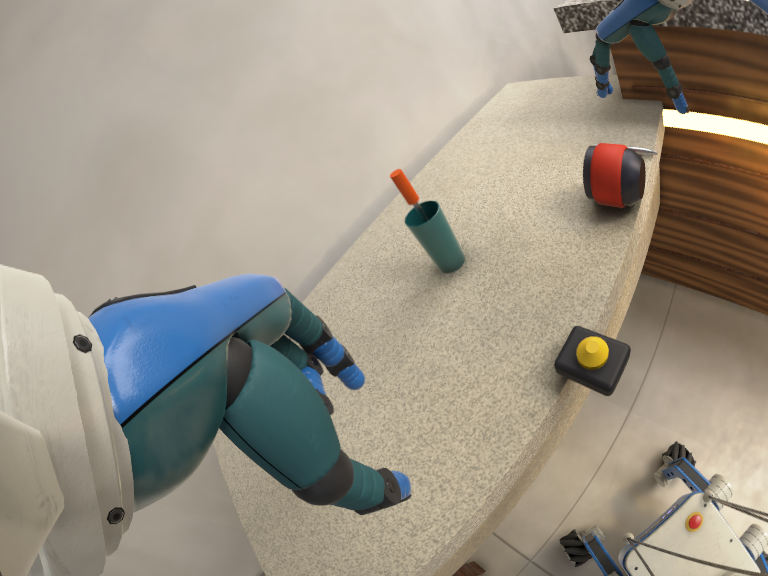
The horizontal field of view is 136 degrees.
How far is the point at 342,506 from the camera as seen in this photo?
0.325ft

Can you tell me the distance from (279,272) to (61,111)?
719mm

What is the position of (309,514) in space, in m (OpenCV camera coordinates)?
(-0.121, 0.367, 0.427)

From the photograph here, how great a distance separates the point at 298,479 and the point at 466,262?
1.838 ft

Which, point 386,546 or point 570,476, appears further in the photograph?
point 570,476

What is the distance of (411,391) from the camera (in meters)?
0.489

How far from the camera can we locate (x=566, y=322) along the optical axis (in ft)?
1.354

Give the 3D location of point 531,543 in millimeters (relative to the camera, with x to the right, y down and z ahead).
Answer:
(477, 827, 744)

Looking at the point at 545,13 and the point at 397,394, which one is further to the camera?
the point at 545,13

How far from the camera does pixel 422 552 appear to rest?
313 mm

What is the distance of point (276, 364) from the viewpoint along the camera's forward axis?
0.270 ft

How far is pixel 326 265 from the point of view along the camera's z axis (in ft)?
2.996

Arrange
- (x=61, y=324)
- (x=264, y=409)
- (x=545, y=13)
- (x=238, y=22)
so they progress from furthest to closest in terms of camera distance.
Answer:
(x=545, y=13), (x=238, y=22), (x=264, y=409), (x=61, y=324)

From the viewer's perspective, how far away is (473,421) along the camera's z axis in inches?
15.87

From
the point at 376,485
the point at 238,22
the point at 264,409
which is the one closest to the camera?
the point at 264,409

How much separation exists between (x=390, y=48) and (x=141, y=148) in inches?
30.07

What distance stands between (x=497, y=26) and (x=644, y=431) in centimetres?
169.5

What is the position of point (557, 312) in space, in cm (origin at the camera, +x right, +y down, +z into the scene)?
(25.6, 3.6, 43.1)

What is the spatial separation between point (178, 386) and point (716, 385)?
136.6 cm

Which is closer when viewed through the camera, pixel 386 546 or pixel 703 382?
pixel 386 546

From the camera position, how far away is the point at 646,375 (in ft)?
2.824

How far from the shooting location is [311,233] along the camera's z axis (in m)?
0.859

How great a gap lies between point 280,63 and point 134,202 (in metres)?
0.493
